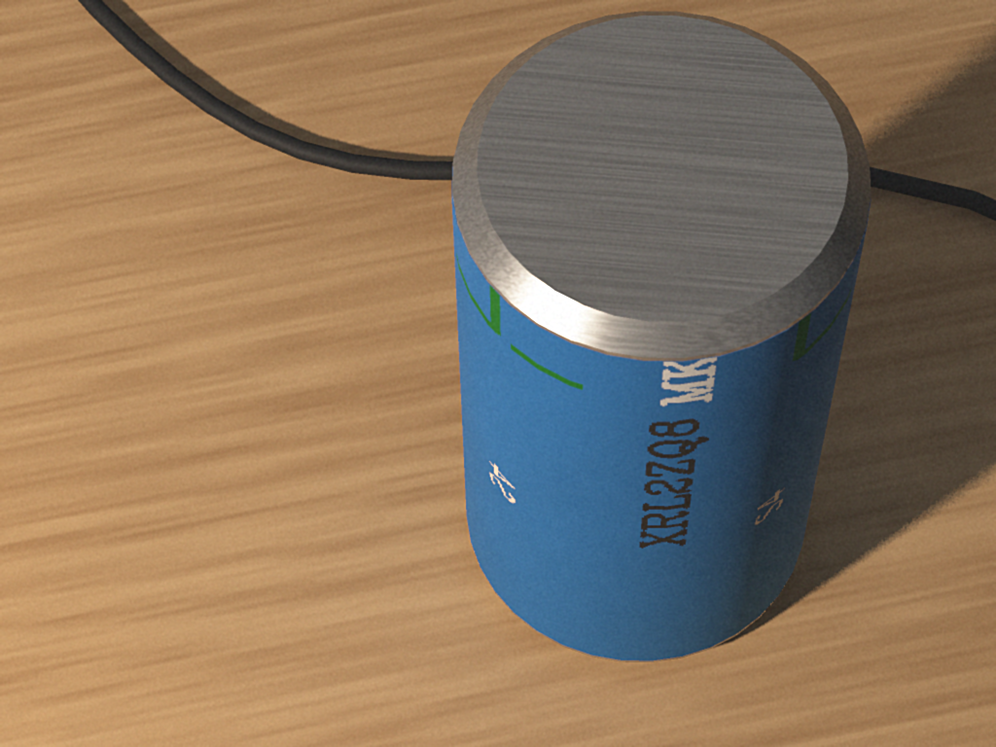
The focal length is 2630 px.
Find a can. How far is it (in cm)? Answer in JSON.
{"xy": [651, 325], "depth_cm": 39.6}
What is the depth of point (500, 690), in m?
0.498
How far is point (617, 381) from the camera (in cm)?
40.5
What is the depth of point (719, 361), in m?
0.400
